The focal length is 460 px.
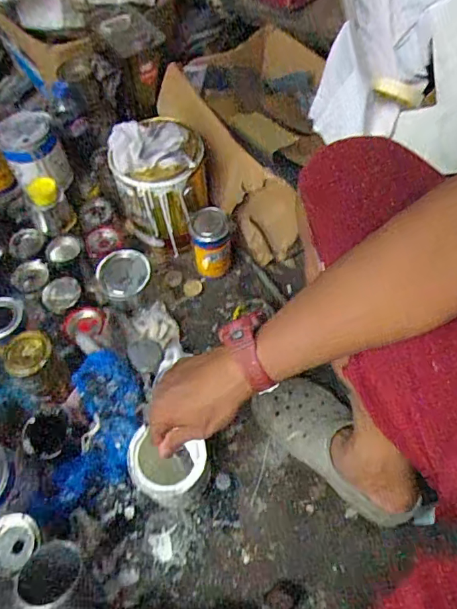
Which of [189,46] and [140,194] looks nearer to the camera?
[140,194]

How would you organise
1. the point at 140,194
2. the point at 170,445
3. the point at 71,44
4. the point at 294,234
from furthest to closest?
the point at 71,44, the point at 294,234, the point at 140,194, the point at 170,445

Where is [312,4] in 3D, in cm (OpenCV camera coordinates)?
(17.7, -63.0, 95.7)

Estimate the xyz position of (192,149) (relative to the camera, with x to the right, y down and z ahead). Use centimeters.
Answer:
(-6.2, -26.7, 78.3)

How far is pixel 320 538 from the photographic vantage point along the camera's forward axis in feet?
2.21

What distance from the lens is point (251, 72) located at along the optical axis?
107.3cm

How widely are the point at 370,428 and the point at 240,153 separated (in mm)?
481

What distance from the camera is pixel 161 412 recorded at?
471mm

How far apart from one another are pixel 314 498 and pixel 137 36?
0.90 meters

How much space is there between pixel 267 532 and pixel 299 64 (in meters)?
1.01

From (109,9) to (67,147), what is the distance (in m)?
0.29

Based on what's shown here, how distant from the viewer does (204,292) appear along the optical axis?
0.89 meters

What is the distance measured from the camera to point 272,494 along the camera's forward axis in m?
0.71

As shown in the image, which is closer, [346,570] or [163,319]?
[346,570]

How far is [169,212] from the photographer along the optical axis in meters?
0.82

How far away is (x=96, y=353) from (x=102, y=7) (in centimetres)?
69.6

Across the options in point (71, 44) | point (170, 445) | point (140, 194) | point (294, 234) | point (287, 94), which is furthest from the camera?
point (287, 94)

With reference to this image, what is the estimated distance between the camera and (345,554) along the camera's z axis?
658mm

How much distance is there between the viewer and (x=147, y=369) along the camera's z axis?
0.77m

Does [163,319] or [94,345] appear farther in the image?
[163,319]

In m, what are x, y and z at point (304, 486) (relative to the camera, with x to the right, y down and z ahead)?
(0.120, 0.285, 0.714)

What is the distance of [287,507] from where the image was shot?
0.70 metres

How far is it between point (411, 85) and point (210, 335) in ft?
1.81
